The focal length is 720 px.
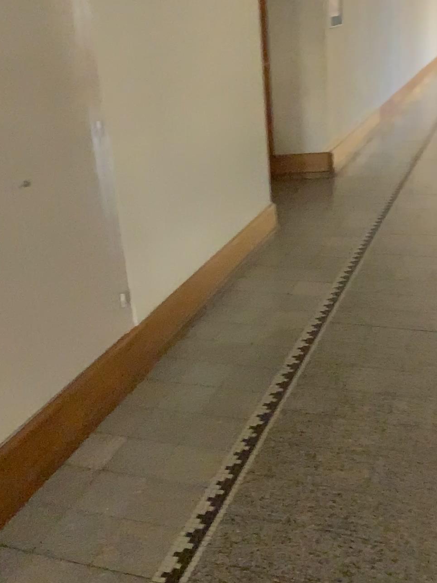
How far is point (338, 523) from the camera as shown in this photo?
218 centimetres

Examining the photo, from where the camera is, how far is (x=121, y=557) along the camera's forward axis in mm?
2131

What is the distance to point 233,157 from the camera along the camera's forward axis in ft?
13.0

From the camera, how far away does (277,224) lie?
16.1ft

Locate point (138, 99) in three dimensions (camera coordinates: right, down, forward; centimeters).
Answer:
(-33, -79, 294)

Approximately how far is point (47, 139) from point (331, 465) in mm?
1450

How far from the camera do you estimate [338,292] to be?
12.4 ft

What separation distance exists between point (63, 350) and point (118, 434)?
385mm

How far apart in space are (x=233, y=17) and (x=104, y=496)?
262cm

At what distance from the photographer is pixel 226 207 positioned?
3926mm

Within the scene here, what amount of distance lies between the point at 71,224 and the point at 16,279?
342mm

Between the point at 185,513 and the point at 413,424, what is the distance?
90cm

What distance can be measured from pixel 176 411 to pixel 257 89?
7.24ft

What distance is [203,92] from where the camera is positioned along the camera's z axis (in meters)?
3.54

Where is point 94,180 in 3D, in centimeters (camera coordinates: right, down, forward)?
(-46, -42, 270)

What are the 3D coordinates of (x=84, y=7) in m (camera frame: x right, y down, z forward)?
(-0.48, -1.01, 2.52)

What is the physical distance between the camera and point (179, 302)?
3.41m

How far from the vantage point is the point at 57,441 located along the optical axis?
258 cm
